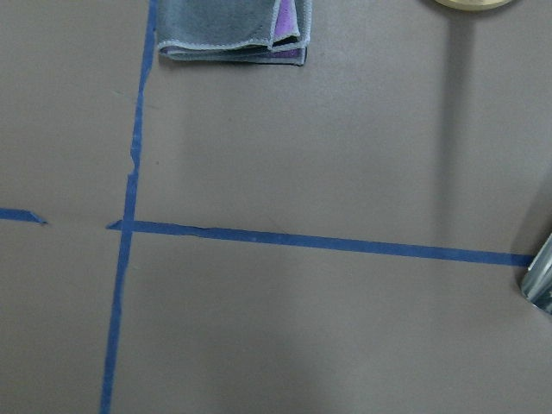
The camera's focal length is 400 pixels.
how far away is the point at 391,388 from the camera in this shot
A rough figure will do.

I'd estimate 34 centimeters.

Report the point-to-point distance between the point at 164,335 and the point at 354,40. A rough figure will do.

It comes to 31 centimeters.

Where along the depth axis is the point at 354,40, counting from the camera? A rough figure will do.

35 centimeters from the camera.

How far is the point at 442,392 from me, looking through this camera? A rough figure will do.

The point at 442,392 sits about 33 centimeters away.

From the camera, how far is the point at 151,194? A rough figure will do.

It's roughly 35 centimeters from the lens.

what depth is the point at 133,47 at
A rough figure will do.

Around 36 centimeters.

